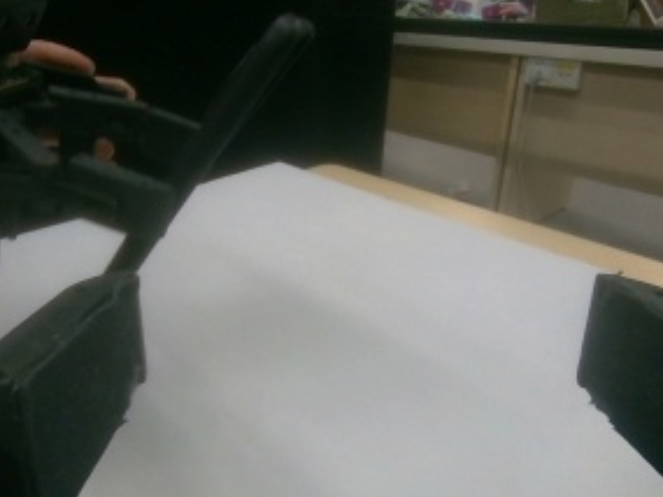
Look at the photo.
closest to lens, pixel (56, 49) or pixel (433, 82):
Pixel (56, 49)
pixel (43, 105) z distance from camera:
228 mm
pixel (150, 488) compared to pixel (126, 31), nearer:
Pixel (150, 488)
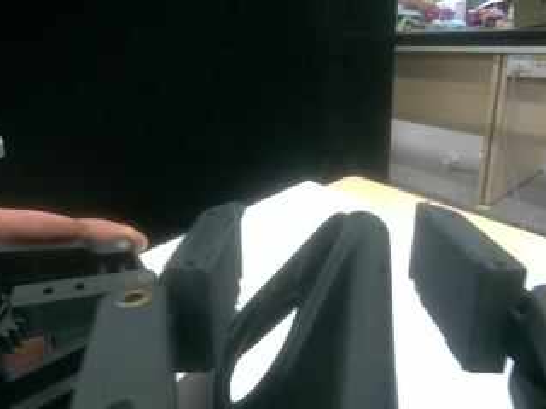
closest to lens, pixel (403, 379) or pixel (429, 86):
Pixel (403, 379)
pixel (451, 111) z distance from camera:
1628 mm
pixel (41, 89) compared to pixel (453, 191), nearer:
Pixel (41, 89)
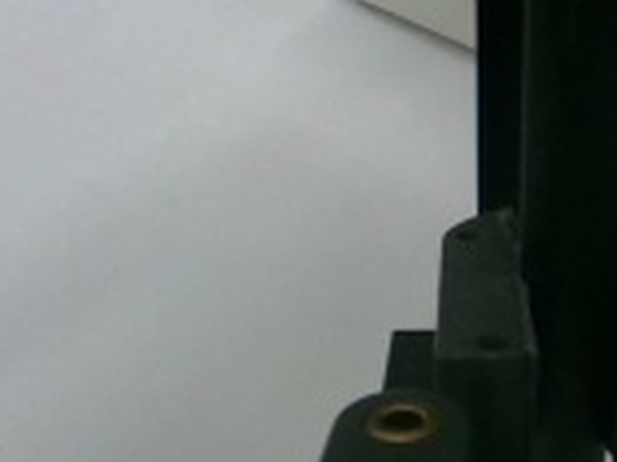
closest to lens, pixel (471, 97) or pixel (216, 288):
Pixel (216, 288)
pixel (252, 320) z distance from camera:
252 mm
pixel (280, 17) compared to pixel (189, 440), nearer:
Pixel (189, 440)
